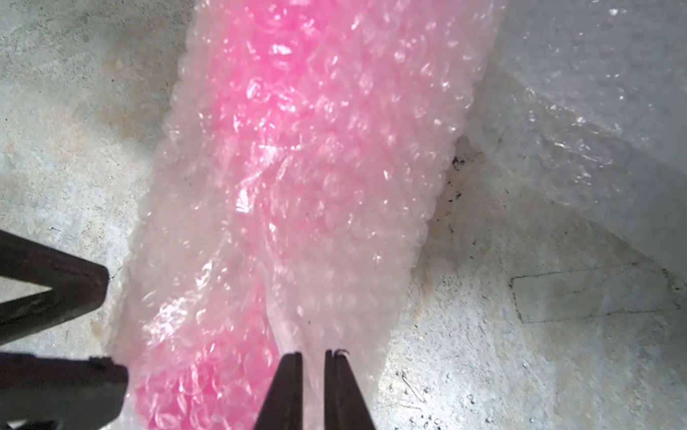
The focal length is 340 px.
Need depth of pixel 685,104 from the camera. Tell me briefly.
The z-distance from the camera to pixel 685,104 is 5.6 inches.
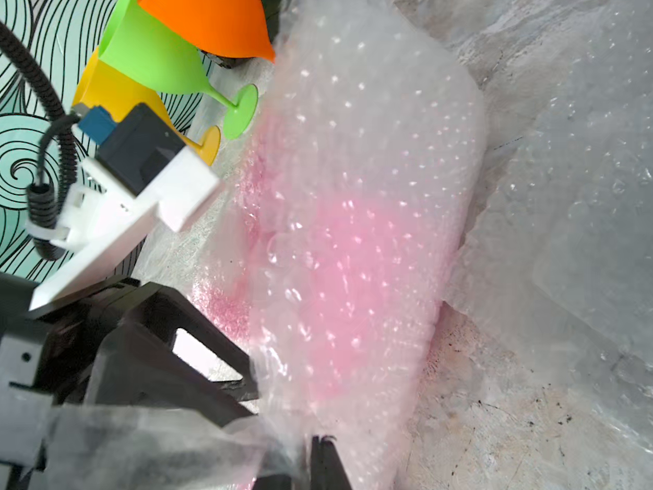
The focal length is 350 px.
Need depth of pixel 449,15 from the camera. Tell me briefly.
The z-distance from the camera to pixel 449,15 is 11.2 inches.
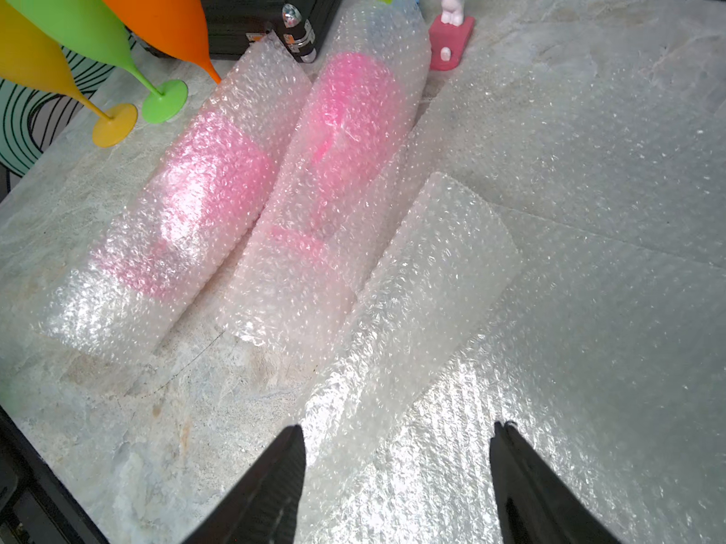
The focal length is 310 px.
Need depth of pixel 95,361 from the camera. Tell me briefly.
The z-distance from the camera to pixel 95,361 is 13.7 inches.
